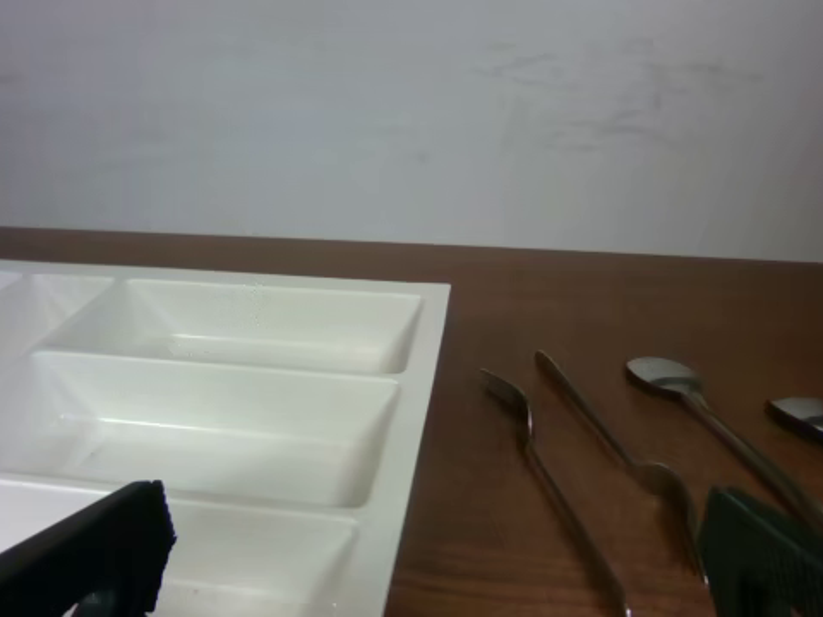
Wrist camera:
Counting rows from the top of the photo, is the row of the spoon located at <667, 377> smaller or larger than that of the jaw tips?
Smaller.
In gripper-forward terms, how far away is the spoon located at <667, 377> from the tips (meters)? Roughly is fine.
0.27
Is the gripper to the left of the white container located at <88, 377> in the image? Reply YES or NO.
NO.
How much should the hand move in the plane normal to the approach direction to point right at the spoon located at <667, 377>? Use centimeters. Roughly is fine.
17 right, 14 down
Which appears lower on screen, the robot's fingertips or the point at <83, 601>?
The point at <83, 601>.
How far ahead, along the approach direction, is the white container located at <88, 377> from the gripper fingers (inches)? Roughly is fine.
9
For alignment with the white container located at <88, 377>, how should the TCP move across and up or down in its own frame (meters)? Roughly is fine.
0.22 left, 0.12 down
